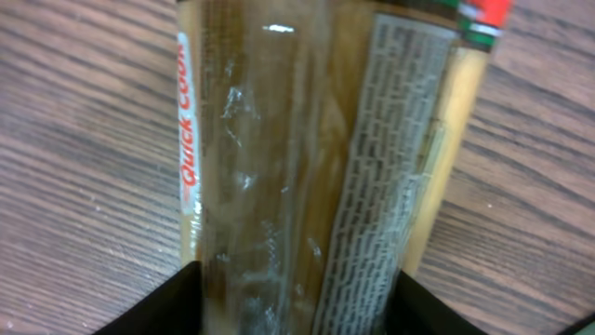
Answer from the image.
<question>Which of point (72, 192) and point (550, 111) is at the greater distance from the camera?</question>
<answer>Point (72, 192)</answer>
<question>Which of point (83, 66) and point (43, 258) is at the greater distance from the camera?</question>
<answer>Point (43, 258)</answer>
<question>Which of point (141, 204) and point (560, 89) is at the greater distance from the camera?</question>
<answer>Point (141, 204)</answer>
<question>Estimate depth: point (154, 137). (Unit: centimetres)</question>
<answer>9.9 cm</answer>
